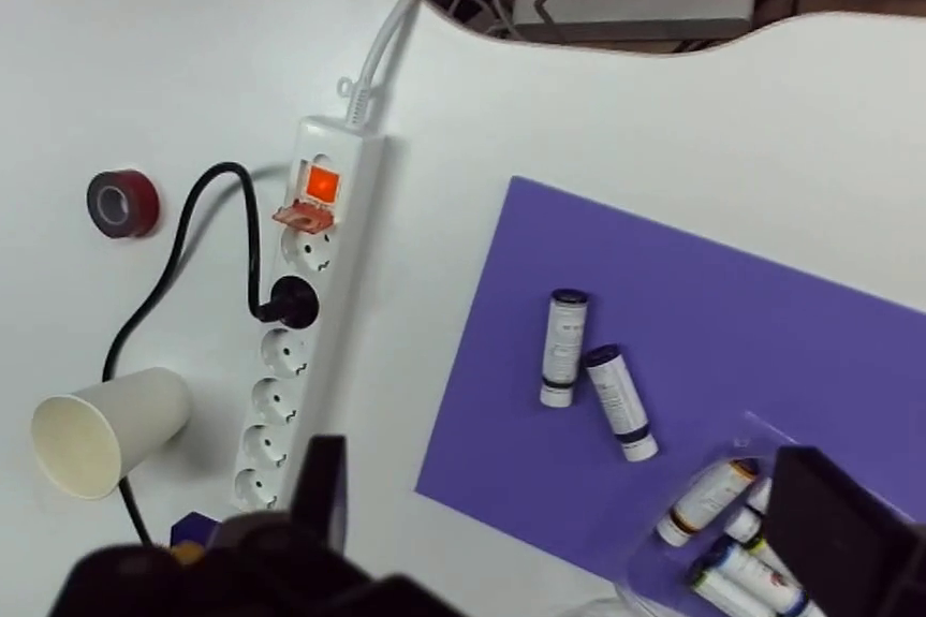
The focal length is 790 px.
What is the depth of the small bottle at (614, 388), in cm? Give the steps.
Real size ≈ 8.2 cm
Endpoints: (597, 347), (645, 459)
Size in pixels = √((645 - 597)² + (459 - 347)²) = 122 px
Distance from the camera = focal length × real size / size in pixels = 790 × 8.2 / 122 = 53.1 cm
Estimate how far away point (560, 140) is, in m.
0.50
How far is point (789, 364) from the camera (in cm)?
49.4
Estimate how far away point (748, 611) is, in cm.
53.2
